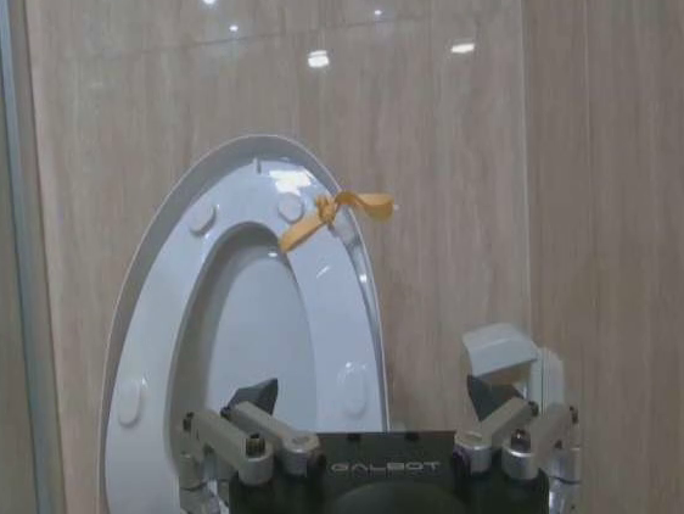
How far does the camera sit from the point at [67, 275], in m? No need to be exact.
0.88
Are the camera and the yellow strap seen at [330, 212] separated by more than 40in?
no
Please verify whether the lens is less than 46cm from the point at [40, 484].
no
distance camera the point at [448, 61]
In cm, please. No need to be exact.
79
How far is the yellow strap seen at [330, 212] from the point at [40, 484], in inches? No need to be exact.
33
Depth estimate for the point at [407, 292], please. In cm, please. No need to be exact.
80
